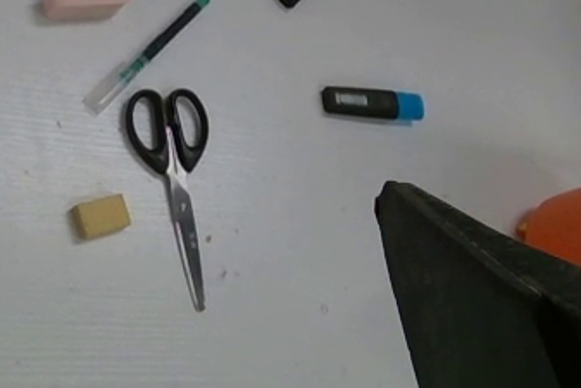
- To centre the scissors, which direction would be productive to pan, right or left?
- Left
- To blur out the scissors for privacy, which half of the image can stay sharp, left or right?
- Right
